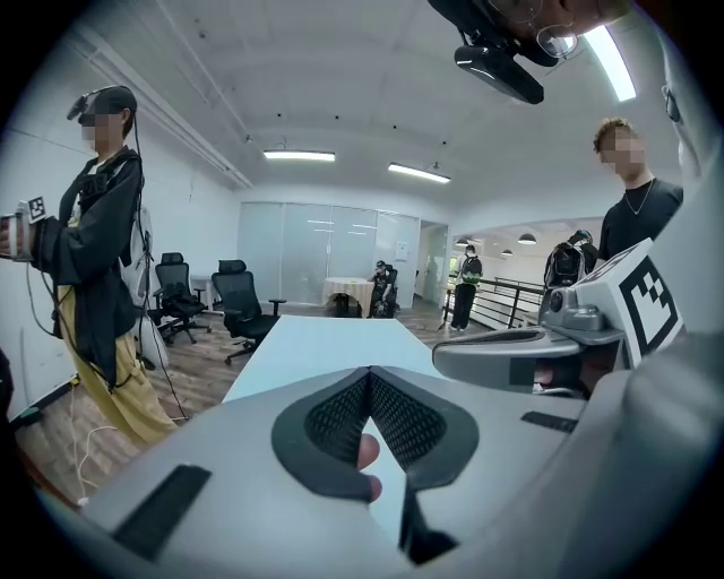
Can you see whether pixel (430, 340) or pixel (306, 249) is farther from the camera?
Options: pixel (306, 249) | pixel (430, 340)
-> pixel (306, 249)
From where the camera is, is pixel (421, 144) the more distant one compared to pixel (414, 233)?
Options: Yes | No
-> No
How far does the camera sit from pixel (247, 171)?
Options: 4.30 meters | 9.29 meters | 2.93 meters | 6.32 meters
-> 2.93 meters
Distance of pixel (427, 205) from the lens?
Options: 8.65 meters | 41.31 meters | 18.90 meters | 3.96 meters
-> 3.96 meters
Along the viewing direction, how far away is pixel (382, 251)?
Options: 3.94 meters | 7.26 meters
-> 3.94 meters
